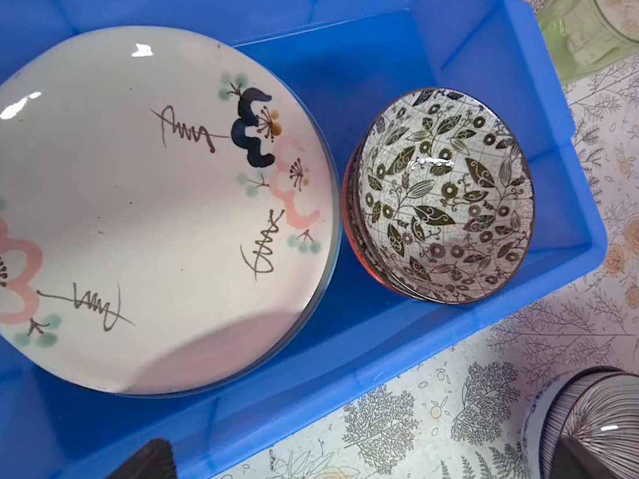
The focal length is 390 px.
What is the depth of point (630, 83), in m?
0.404
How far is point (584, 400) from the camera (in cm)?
26.4
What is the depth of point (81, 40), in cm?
22.1
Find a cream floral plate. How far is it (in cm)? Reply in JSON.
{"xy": [146, 195], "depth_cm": 23.8}
